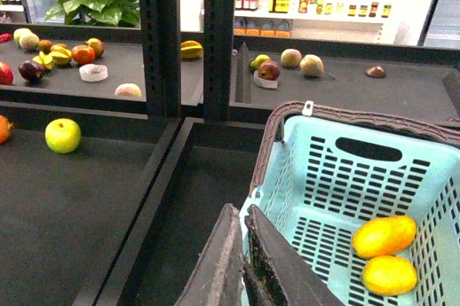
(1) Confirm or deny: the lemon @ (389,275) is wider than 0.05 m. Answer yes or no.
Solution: yes
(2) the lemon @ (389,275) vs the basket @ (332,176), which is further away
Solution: basket
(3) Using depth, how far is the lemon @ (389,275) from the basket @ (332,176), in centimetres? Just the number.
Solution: 19.0
